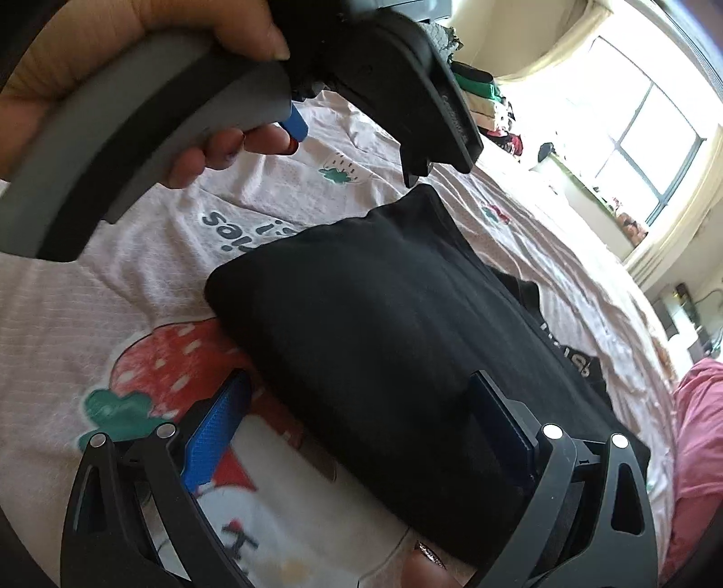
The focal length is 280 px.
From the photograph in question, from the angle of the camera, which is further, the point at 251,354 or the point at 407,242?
the point at 407,242

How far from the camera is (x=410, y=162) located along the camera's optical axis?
14.5 centimetres

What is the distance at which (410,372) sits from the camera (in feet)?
0.377

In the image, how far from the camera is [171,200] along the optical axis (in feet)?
0.533

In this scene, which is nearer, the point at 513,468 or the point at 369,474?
the point at 513,468

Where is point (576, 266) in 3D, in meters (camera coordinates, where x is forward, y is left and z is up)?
(0.419, -0.426, 0.060)

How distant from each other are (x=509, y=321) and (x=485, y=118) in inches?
68.25

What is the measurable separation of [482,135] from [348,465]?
1.681 metres

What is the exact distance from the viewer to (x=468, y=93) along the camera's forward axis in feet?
4.283

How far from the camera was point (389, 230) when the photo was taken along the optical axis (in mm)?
188

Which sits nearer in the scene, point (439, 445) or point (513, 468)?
point (513, 468)

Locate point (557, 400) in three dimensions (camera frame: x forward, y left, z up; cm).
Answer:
(15.4, -14.5, -7.6)

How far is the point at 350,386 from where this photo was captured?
0.340 ft

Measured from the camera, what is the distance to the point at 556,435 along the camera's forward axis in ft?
0.206

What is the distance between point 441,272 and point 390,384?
0.097 meters

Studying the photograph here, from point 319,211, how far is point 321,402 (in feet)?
0.540

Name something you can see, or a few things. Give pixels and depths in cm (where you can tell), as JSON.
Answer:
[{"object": "window", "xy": [642, 136]}, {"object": "pink blanket", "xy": [696, 430]}, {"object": "black folded garment", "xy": [384, 326], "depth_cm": 12.4}]

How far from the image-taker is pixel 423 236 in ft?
0.675
